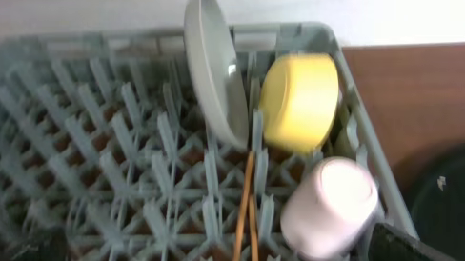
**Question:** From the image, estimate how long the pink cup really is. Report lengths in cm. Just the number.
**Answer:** 10

